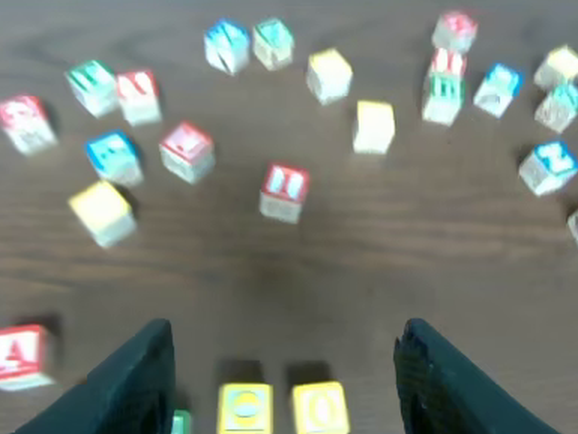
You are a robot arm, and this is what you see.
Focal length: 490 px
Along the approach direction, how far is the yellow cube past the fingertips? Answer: Approx. 123 millimeters.
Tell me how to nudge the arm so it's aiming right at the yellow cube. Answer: 22 millimeters to the left, 177 millimeters down.
